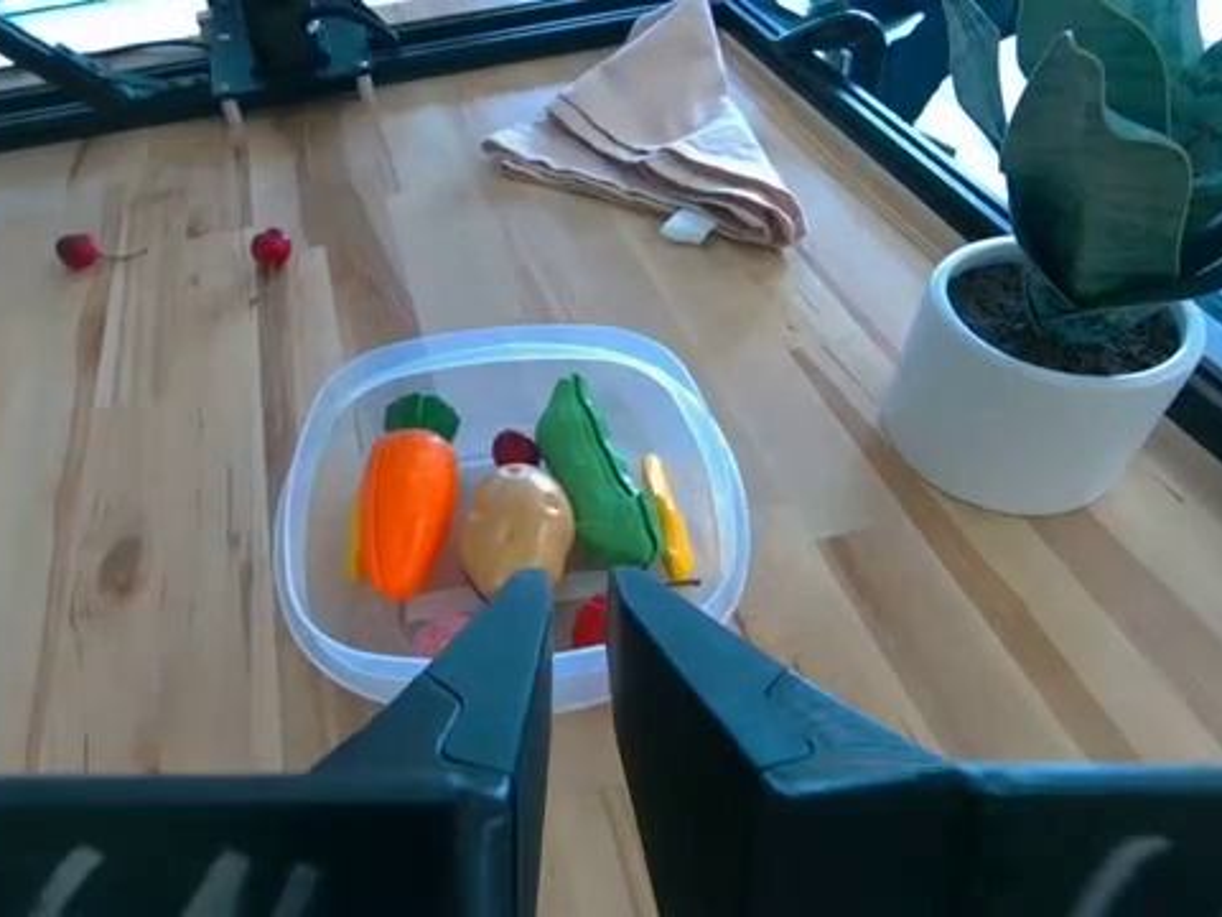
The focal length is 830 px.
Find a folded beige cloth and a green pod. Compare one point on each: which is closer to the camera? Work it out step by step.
Folded beige cloth: pixel (660, 128), depth: about 60.5 cm
Green pod: pixel (599, 472), depth: about 34.3 cm
Comparison: 34.3 < 60.5
Closer: green pod
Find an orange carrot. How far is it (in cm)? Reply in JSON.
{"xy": [406, 500], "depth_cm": 34.0}
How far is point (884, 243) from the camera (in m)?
0.511
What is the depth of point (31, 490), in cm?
40.6
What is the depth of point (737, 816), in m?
0.062
